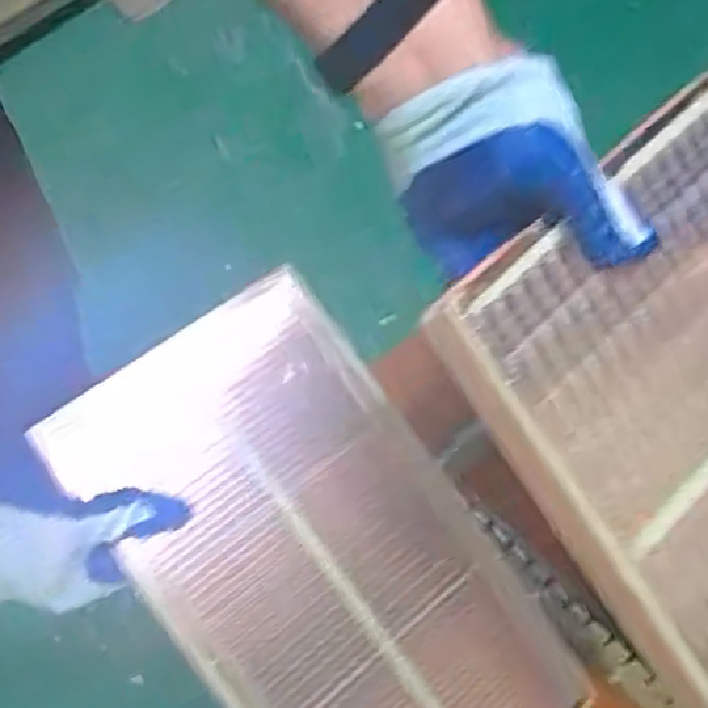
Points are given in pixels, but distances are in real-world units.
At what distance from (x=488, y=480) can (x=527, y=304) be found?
0.637ft

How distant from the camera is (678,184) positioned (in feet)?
1.723

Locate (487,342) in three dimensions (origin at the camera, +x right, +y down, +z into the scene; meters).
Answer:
(0.064, -0.003, 0.456)

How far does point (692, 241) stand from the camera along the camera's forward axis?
0.530 m

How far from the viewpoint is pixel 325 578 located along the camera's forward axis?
54.6 centimetres

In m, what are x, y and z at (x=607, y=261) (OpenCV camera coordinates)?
(0.128, -0.044, 0.483)

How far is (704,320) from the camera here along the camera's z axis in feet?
1.720

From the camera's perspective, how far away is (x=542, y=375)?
47.1 cm

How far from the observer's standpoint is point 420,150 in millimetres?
468

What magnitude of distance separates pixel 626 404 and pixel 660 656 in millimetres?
140

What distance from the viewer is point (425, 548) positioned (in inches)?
22.43

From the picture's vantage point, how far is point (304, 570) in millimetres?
546

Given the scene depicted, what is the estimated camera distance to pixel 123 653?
116.6 cm

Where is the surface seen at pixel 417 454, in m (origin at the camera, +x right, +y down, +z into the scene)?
(0.040, 0.069, 0.596)

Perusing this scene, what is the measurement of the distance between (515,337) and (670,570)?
153 millimetres

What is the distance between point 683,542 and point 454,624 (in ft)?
0.492

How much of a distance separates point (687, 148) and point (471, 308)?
0.550 ft

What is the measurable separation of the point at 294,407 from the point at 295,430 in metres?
0.015
